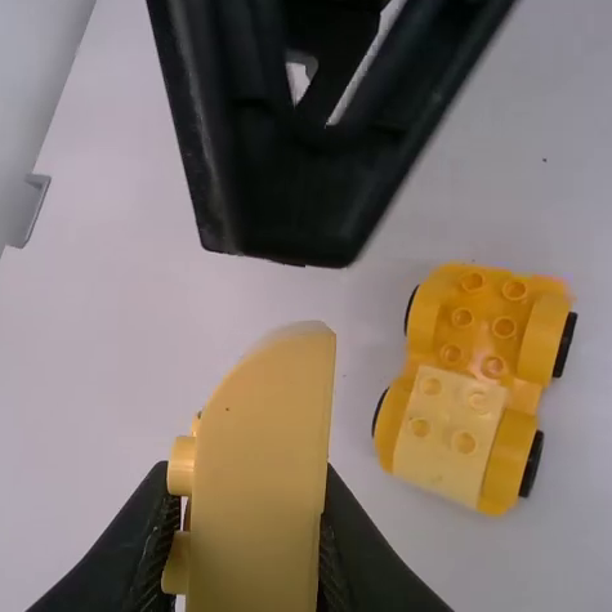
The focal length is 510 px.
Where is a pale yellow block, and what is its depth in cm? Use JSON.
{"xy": [452, 412], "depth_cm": 18.6}
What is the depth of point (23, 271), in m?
0.411
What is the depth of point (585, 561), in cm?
18.7
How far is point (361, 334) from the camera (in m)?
0.252
